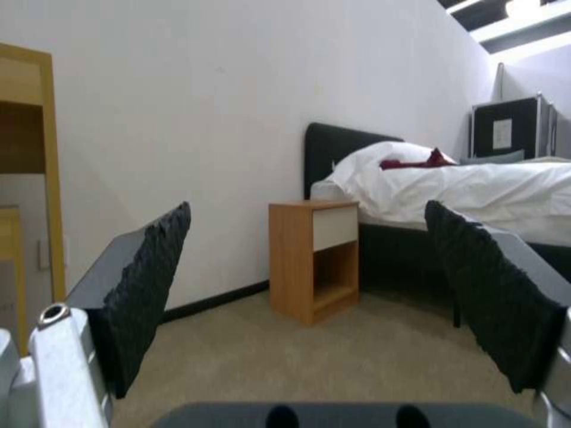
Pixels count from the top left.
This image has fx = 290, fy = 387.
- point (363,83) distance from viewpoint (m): 2.44
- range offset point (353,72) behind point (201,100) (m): 0.80
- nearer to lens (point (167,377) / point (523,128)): point (167,377)
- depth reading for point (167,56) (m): 1.42
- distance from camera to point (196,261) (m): 1.57
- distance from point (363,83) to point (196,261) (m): 1.76
